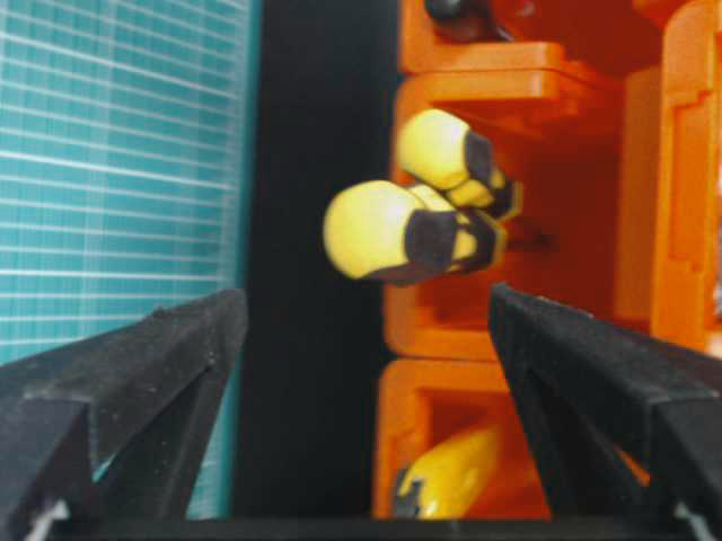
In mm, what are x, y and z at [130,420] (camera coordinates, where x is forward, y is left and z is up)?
(84, 26, -16)

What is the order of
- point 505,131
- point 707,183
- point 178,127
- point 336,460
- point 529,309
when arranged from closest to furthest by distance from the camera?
point 529,309, point 707,183, point 505,131, point 178,127, point 336,460

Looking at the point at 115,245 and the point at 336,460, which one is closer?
the point at 115,245

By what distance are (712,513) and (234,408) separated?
34.3 cm

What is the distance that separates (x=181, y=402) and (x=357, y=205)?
3.75 inches

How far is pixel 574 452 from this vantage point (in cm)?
12.4

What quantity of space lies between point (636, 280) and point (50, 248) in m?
0.239

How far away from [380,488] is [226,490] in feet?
0.503

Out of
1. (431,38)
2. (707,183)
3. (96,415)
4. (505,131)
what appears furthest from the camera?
(505,131)

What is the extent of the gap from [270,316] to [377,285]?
0.326ft

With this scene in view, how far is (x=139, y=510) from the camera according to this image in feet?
0.367

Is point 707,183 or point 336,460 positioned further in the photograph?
point 336,460

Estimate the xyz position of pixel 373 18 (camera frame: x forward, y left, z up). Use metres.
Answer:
(0.483, -0.011, 0.173)

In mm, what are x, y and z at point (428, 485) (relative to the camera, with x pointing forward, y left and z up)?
(251, -24, -70)

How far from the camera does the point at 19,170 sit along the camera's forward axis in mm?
307

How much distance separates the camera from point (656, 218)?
22.5 centimetres

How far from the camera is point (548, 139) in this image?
1.090ft

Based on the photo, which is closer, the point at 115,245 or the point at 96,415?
the point at 96,415

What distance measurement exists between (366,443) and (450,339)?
242mm

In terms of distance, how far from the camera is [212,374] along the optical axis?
13.0cm

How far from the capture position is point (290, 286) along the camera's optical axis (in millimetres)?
432

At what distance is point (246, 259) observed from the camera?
405mm

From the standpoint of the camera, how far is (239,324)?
0.147 m
